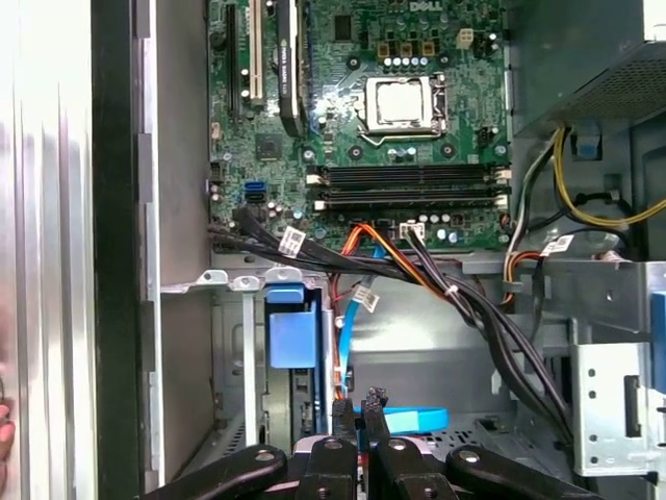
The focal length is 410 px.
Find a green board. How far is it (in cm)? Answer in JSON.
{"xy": [350, 36], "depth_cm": 33.8}
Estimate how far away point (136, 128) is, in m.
0.183
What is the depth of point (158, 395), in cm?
18.4
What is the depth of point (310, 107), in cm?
32.7
